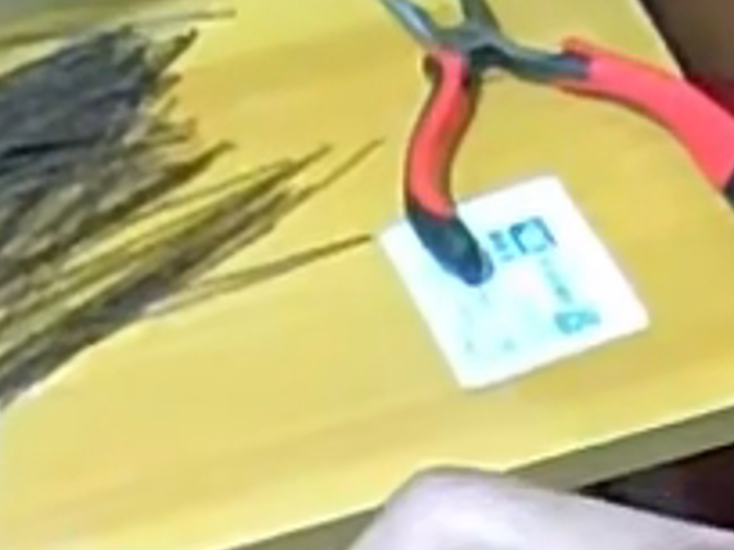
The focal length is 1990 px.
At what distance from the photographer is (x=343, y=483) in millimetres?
470

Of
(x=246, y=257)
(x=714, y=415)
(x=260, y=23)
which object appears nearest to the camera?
(x=714, y=415)

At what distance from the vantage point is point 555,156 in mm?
528

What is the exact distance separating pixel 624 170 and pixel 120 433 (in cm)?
14.7

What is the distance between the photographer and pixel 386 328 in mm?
498

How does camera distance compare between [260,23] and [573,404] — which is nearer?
[573,404]

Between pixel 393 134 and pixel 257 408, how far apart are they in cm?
9.7

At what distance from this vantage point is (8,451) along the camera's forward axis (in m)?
0.482

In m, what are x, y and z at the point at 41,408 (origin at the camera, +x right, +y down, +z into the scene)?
(-0.079, 0.032, 0.489)

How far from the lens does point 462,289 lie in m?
0.502

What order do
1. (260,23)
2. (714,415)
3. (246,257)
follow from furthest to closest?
(260,23) → (246,257) → (714,415)

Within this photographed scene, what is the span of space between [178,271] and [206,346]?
29mm

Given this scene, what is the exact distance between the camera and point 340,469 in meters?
0.472

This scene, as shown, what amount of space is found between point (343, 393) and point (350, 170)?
0.074 meters

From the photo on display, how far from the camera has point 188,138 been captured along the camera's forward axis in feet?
1.819

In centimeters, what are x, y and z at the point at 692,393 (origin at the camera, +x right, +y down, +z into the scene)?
(7.8, 2.8, 47.2)

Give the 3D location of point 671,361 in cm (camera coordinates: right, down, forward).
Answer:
(7.3, 2.1, 47.9)

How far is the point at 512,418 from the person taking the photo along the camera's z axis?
473mm

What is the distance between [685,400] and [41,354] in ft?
0.528

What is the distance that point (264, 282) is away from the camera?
0.511m

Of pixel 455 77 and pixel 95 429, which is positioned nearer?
pixel 95 429

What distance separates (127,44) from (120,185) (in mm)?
57

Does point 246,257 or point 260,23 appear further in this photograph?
point 260,23
